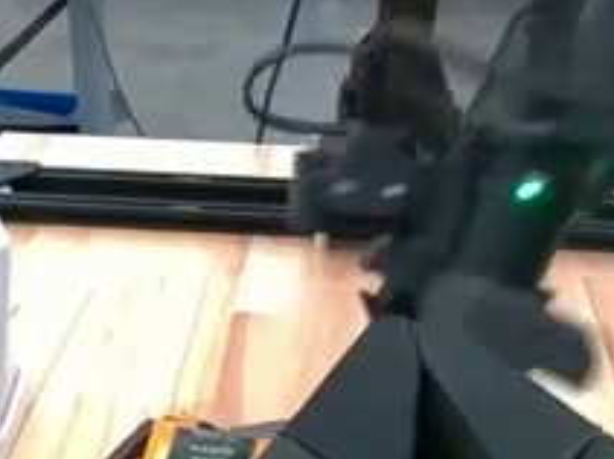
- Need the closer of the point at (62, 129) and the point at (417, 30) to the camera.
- That would be the point at (417, 30).
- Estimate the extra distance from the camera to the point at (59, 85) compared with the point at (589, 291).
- 2.55 metres more distance.
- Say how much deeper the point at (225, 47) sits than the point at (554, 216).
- Depth difference is 3.37 metres.
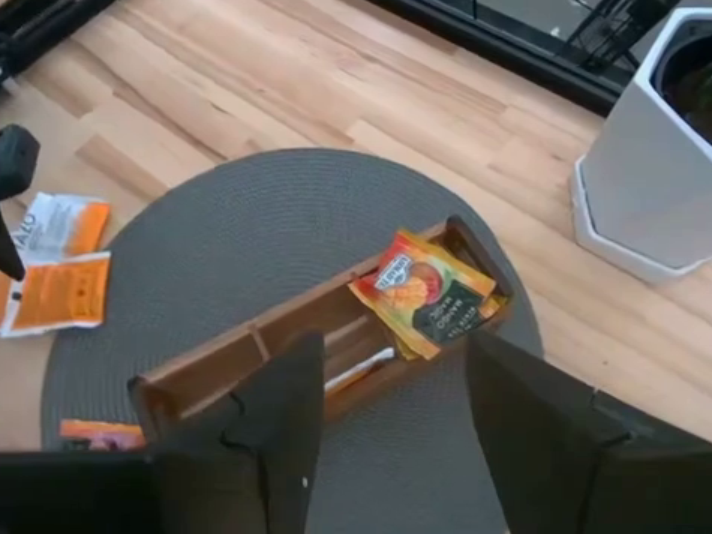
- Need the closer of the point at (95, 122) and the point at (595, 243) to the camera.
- That would be the point at (595, 243).
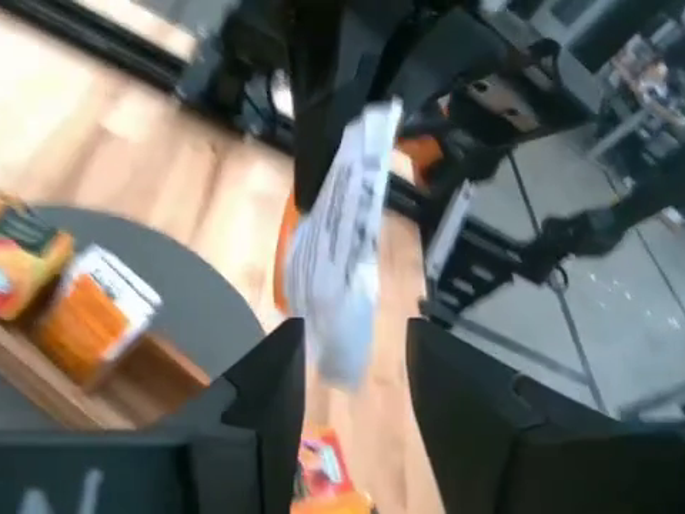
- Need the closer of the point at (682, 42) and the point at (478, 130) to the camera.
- That would be the point at (478, 130).
